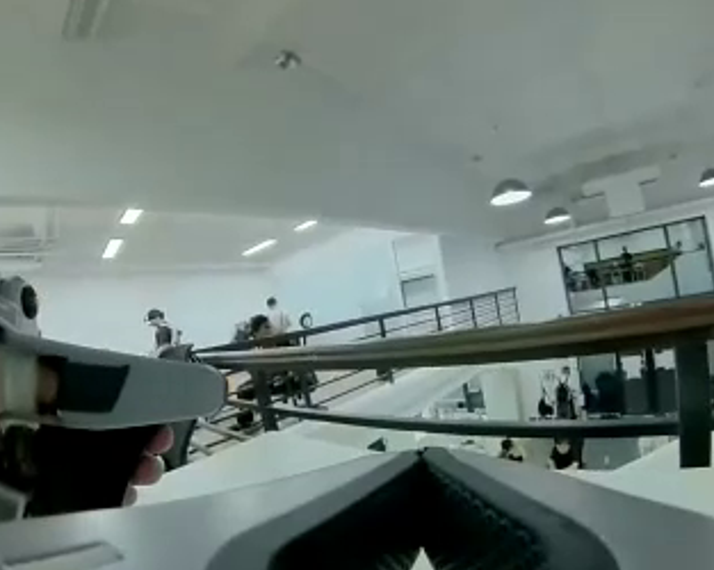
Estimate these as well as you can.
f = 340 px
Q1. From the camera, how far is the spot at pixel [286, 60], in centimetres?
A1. approx. 215.8 cm

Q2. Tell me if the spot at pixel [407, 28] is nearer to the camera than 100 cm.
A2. no

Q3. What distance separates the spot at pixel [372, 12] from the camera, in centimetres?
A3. approx. 244.1 cm

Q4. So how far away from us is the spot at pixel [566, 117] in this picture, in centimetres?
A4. approx. 376.2 cm

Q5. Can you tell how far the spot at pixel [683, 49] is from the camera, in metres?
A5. approx. 2.274 m

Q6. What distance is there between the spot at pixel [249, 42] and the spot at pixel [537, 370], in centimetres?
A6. approx. 731.1 cm

